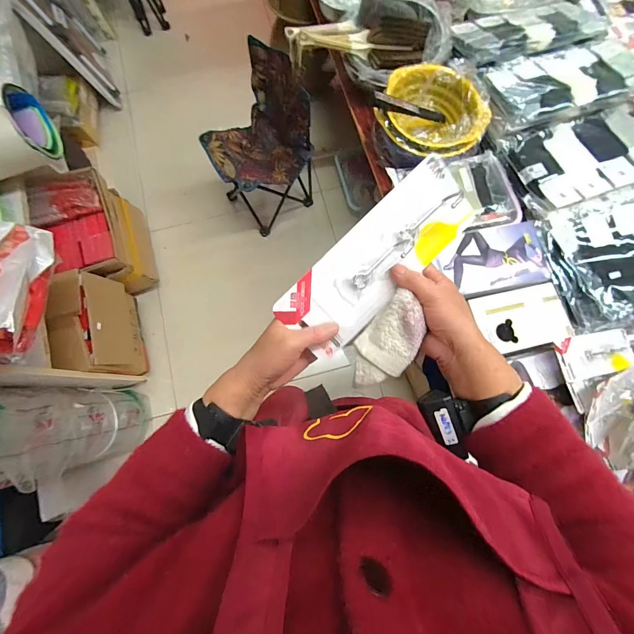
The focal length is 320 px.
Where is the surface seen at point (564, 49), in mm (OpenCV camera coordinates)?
(706, -764, 913)

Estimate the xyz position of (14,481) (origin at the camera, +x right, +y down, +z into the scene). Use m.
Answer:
(-0.692, 0.375, 0.731)

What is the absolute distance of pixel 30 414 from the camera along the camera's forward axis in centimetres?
76.9

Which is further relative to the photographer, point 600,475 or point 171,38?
point 171,38

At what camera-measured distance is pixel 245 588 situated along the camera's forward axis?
0.150 meters

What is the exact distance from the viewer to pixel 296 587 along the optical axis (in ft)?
0.515

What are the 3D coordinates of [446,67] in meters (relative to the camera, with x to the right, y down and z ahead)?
(0.357, -0.684, 0.877)

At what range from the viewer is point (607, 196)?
31.32 inches

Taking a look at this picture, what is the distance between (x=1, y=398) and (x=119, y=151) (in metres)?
1.301

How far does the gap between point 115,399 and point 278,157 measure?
1.063 m

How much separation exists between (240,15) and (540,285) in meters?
2.158

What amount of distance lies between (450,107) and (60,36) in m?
1.607

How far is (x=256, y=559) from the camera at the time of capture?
0.164m

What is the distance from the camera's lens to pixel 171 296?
1361mm

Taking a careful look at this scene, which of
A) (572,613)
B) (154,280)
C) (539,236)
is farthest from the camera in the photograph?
(154,280)

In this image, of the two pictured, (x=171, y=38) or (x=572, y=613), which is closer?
(x=572, y=613)

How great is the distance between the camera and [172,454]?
0.301 metres

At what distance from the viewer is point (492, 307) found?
74.9 cm

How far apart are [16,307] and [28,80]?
0.988 meters

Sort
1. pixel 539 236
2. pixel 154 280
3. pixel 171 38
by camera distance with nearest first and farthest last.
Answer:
pixel 539 236 → pixel 154 280 → pixel 171 38

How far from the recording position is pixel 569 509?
25.9cm

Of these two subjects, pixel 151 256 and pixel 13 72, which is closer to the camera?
pixel 13 72

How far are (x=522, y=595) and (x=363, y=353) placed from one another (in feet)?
0.685
